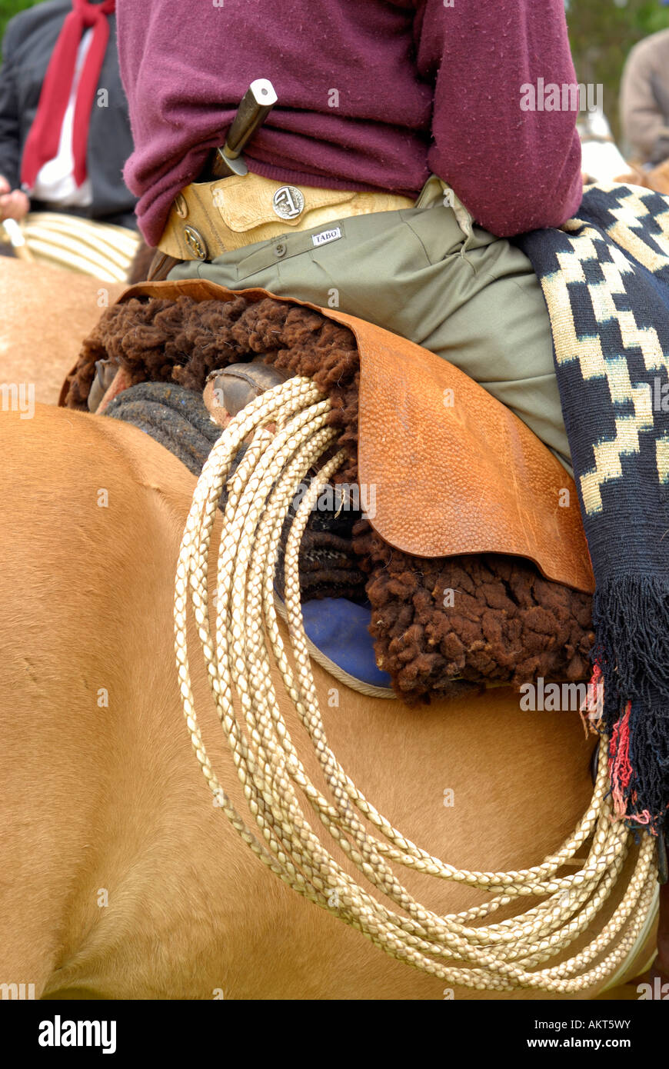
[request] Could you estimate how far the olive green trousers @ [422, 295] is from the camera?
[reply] 1.61 m
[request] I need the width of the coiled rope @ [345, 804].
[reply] 0.39 m
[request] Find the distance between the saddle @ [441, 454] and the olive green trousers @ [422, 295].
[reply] 0.21 m
